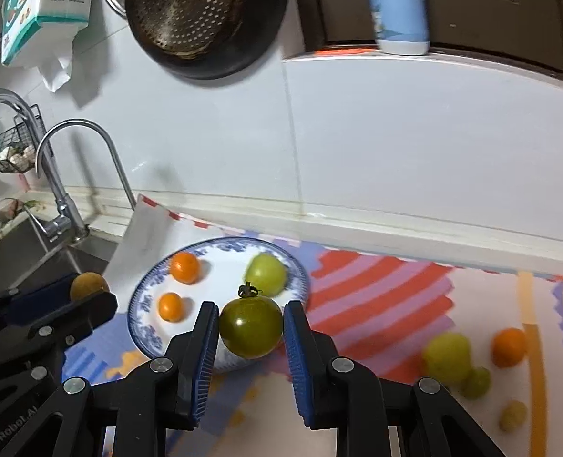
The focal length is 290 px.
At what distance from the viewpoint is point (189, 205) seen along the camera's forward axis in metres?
0.468

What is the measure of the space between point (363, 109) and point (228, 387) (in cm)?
31.2

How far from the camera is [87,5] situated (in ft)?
0.909

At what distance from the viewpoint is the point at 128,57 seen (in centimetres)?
35.0

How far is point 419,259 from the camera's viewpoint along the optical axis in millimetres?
344

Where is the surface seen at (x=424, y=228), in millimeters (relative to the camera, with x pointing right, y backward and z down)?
(179, -335, 0)

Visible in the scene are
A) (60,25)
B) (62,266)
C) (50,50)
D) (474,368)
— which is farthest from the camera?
(62,266)

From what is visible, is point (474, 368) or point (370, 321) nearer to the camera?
point (474, 368)

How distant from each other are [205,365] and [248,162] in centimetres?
33.3

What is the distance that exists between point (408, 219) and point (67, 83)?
0.658 meters

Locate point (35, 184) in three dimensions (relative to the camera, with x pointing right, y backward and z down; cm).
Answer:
(-86.6, -76.3, -16.1)

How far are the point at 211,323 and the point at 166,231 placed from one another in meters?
0.365

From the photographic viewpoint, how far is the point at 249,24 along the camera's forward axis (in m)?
0.247

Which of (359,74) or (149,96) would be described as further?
(149,96)

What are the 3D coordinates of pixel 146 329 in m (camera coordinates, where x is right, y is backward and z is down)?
(-0.151, -0.295, 0.116)

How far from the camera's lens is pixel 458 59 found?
234 millimetres

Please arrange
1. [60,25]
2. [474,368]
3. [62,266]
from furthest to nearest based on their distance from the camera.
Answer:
[62,266] → [60,25] → [474,368]

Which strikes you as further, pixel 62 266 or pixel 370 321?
pixel 62 266

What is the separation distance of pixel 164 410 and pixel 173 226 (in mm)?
408

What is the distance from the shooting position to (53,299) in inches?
5.23

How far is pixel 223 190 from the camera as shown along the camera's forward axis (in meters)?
0.435

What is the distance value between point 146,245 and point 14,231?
0.700 meters

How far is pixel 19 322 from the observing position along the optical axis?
4.32 inches
